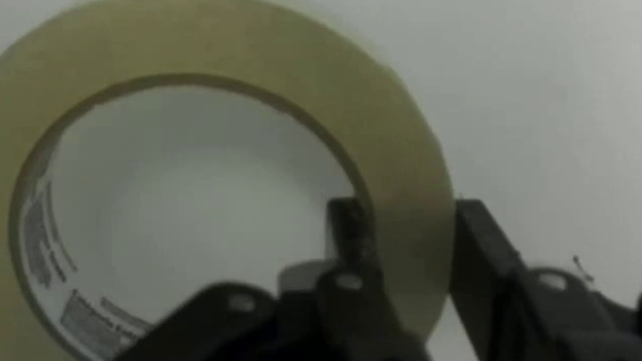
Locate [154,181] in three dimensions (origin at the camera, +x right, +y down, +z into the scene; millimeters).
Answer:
(-54, 0, 241)

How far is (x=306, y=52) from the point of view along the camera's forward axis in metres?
0.151

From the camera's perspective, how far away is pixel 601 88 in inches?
9.32

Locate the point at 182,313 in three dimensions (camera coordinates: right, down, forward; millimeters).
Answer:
(-22, 21, 118)

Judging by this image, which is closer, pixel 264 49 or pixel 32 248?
pixel 264 49

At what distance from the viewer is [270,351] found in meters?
0.119

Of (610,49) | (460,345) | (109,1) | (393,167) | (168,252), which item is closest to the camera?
(109,1)

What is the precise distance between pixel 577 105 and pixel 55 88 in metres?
0.160

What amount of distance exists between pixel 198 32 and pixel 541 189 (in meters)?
0.146

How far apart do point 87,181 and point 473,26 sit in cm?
12.9

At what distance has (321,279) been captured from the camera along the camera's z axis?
130mm

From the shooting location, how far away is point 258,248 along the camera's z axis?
257 mm

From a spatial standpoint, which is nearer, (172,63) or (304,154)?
(172,63)

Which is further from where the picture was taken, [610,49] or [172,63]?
[610,49]

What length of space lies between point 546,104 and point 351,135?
10.2cm

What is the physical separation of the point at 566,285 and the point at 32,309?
0.117 metres

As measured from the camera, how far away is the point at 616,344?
10.7 cm

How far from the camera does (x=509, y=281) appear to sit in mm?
136

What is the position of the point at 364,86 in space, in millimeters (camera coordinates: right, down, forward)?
(9, -19, 155)

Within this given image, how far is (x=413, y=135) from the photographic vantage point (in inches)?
6.32

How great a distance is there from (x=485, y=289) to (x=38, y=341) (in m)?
0.105

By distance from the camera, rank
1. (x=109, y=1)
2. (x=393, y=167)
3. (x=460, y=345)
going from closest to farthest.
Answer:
(x=109, y=1)
(x=393, y=167)
(x=460, y=345)

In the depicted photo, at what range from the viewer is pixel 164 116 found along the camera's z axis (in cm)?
23.1
